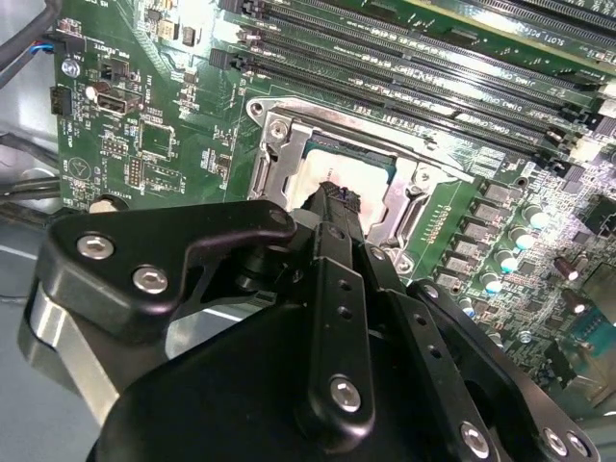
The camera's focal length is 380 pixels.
what is distance between the surface at (467,325) and the silver cpu cover @ (277,159)
A. 0.111 m
B. 0.169 m
A
When you look at this photo, can you tell me which of the two, the surface at (106,214) or the surface at (164,60), is positioned farther away from the camera that took it?
A. the surface at (164,60)
B. the surface at (106,214)
A
Is the surface at (431,427) farther from the camera than the surface at (543,86), or is it the other way around?
A. the surface at (543,86)
B. the surface at (431,427)
A
Compare the depth of the silver cpu cover @ (277,159) and the surface at (253,49); which is closer to the camera?
A. the silver cpu cover @ (277,159)
B. the surface at (253,49)
B
